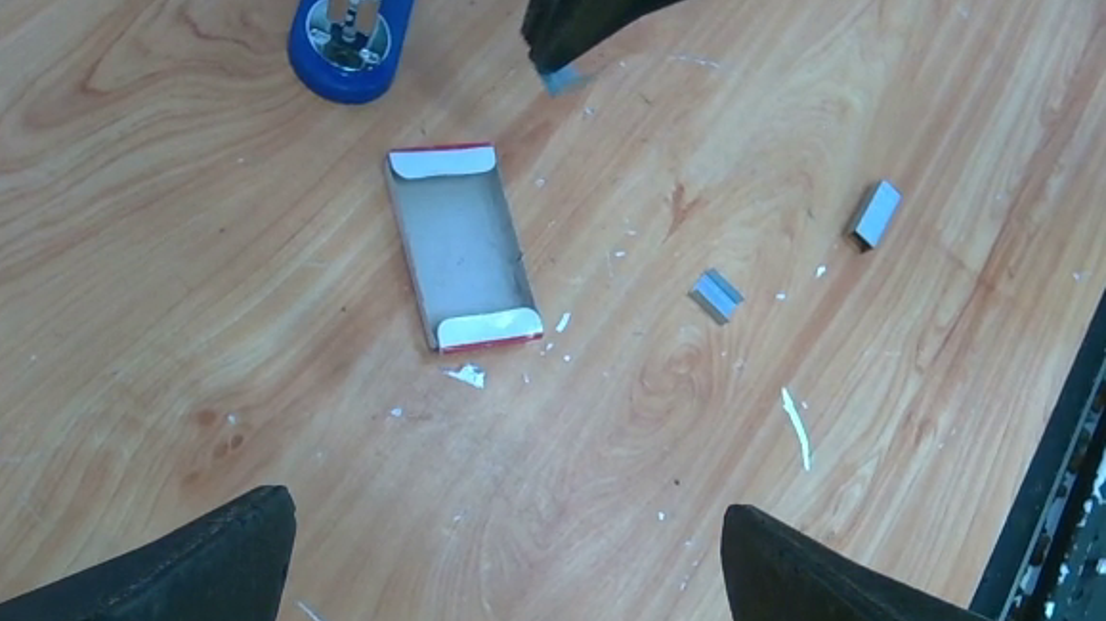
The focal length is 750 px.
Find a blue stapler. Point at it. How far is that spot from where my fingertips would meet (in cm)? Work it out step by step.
Where the fingertips would meet: at (502, 512), depth ~ 14.9 cm
Blue stapler: at (352, 16), depth ~ 23.7 cm
Forward = object depth - fingertip depth = 23.7 - 14.9 = 8.8 cm
Right of the fingertips ~ -4.9 cm
Down from the fingertips ~ -14.7 cm
Total distance = sqrt(forward**2 + right**2 + down**2) = sqrt(8.8**2 + (-4.9)**2 + (-14.7)**2) = 17.8 cm
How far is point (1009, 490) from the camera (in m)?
0.332
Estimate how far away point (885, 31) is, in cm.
35.9
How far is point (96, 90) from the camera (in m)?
0.231
